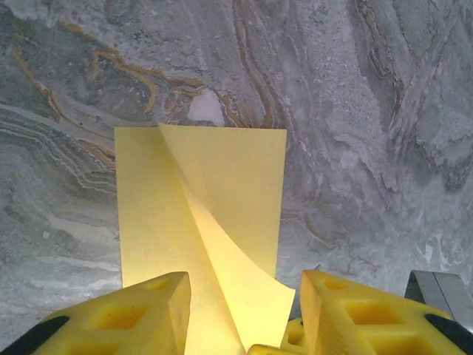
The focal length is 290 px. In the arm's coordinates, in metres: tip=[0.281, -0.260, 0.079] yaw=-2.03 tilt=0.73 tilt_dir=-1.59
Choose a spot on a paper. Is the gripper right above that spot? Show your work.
Paper: at (208, 200)
Where the gripper would land: (163, 234)
Offset right in the picture ≈ 0.026 m
Offset up in the picture ≈ 0.014 m
Picture right, in the arm's axes = (cos(yaw), sin(yaw)) = (cos(-2.03), sin(-2.03)) = (-0.443, -0.896)
Picture up, in the arm's axes = (-sin(yaw), cos(yaw)) = (0.896, -0.443)
Move = offset right × picture right + offset up × picture up = 0.026 × (-0.443, -0.896) + 0.014 × (0.896, -0.443) = (0.001, -0.029) m
Target = tip + move = (0.281, -0.260) + (0.001, -0.029) = (0.282, -0.289) m
Distance to move = √(0.001² + (-0.029)²) = 0.029 m
Lined up (within 0.02 m)? 0.029 ≥ 0.02, so no
